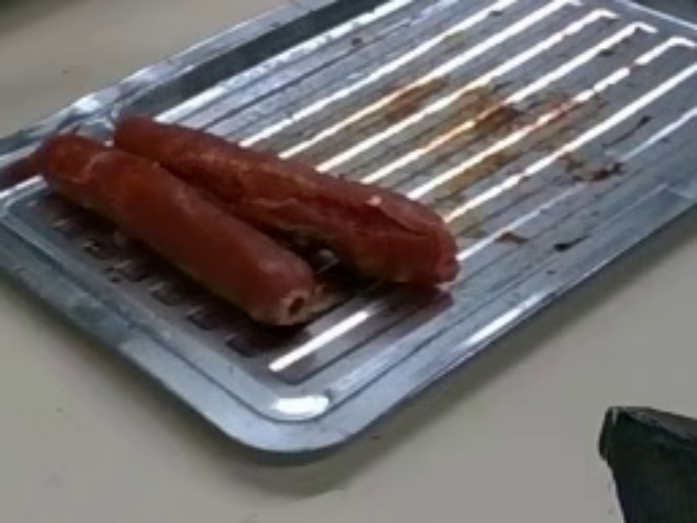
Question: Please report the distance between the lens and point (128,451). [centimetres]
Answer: Around 19.5 centimetres.

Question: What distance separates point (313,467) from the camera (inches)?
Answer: Around 7.7 inches.

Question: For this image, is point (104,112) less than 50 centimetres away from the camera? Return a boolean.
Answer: True

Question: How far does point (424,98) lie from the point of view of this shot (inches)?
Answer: Around 12.1 inches.

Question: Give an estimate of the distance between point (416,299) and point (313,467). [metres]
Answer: Around 0.050 metres.

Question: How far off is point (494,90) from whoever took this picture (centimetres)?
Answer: Around 31.1 centimetres.

